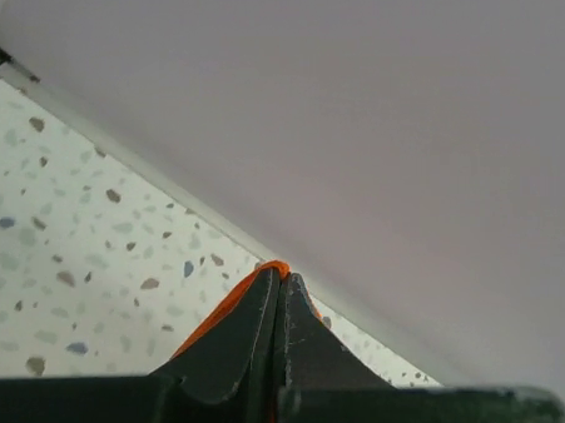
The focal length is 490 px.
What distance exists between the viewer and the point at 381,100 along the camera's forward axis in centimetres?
47.6

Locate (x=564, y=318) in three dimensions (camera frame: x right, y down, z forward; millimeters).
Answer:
(371, 141, 623)

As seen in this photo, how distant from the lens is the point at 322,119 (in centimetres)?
51.4

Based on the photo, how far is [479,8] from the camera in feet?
1.270

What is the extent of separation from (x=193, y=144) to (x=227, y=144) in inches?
1.81

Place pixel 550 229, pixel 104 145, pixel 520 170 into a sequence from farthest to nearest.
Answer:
pixel 104 145
pixel 550 229
pixel 520 170

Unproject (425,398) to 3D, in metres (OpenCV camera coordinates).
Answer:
(0.010, 0.013, 0.033)

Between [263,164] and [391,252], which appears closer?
[263,164]

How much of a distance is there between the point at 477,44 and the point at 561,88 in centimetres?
8.5

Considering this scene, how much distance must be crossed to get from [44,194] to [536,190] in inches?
20.63

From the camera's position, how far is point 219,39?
0.483 meters

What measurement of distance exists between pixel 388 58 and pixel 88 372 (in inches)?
16.42

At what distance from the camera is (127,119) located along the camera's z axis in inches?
23.62

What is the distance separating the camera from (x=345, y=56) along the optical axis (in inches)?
17.89

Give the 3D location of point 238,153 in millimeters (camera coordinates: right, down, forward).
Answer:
(-52, -70, 586)

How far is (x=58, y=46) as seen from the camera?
0.554 metres

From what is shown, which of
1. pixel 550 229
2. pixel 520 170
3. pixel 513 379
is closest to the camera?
pixel 520 170

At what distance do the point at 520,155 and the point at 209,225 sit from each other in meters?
0.381

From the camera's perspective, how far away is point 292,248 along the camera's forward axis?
2.243ft

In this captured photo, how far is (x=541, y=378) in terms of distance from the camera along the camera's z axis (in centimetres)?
73.7

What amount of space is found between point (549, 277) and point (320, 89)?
1.192ft

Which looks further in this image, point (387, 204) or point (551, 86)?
point (387, 204)

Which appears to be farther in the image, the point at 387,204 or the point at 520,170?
the point at 387,204
